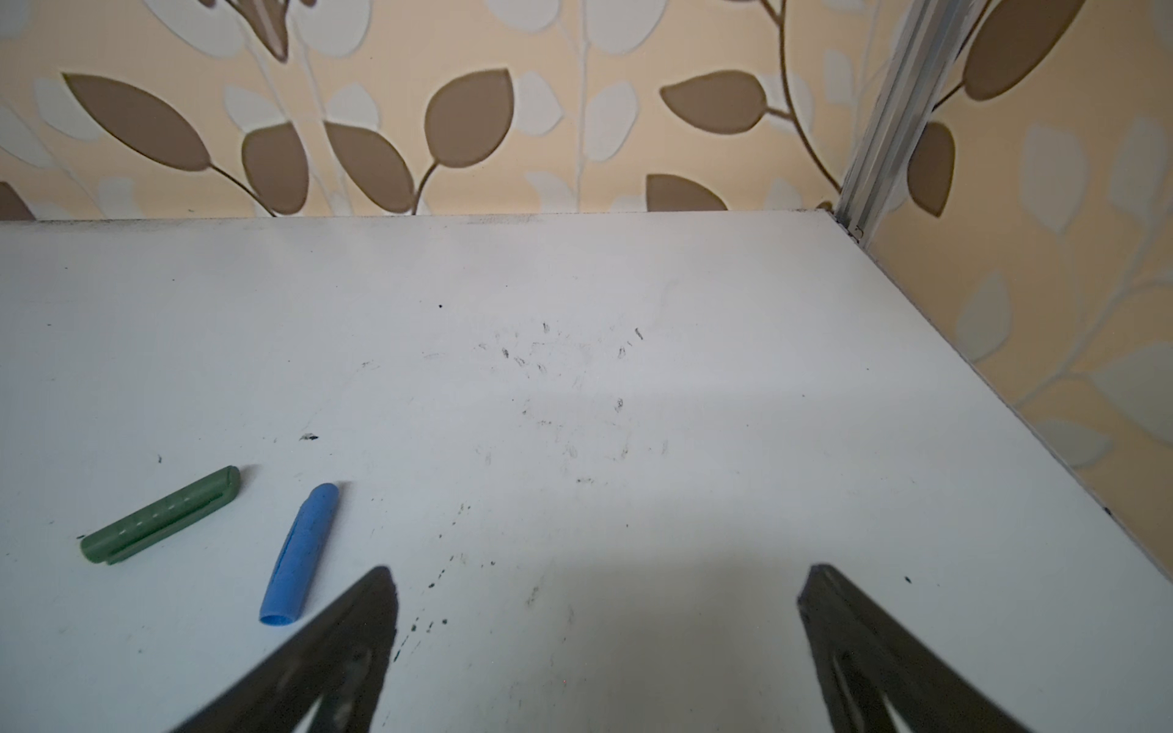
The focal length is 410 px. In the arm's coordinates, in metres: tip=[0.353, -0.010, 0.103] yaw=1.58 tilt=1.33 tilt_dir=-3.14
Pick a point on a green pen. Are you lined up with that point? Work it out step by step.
Green pen: pixel (201, 497)
Going straight down, the gripper lands at: (593, 700)
Gap right in the picture ≈ -0.197 m
Gap up in the picture ≈ 0.077 m
Picture right, in the arm's axes = (cos(yaw), sin(yaw)) = (cos(1.58), sin(1.58)) = (-0.009, 1.000)
Picture up, in the arm's axes = (-sin(yaw), cos(yaw)) = (-1.000, -0.009)
Move = gap right · picture right + gap up · picture up = -0.197 · (-0.009, 1.000) + 0.077 · (-1.000, -0.009) = (-0.075, -0.198) m
New position = tip + move = (0.353, -0.010) + (-0.075, -0.198) = (0.278, -0.208) m
Length of the move = √((-0.075)² + (-0.198)²) = 0.212 m
Lined up (within 0.02 m)? 0.212 ≥ 0.02, so no
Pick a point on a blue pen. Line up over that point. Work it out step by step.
Blue pen: pixel (299, 556)
Going straight down, the gripper lands at: (593, 700)
Gap right in the picture ≈ -0.133 m
Gap up in the picture ≈ 0.048 m
Picture right, in the arm's axes = (cos(yaw), sin(yaw)) = (cos(1.58), sin(1.58)) = (-0.009, 1.000)
Picture up, in the arm's axes = (-sin(yaw), cos(yaw)) = (-1.000, -0.009)
Move = gap right · picture right + gap up · picture up = -0.133 · (-0.009, 1.000) + 0.048 · (-1.000, -0.009) = (-0.047, -0.133) m
New position = tip + move = (0.353, -0.010) + (-0.047, -0.133) = (0.306, -0.143) m
Length of the move = √((-0.047)² + (-0.133)²) = 0.141 m
Already lined up (within 0.02 m)? 0.141 ≥ 0.02, so no
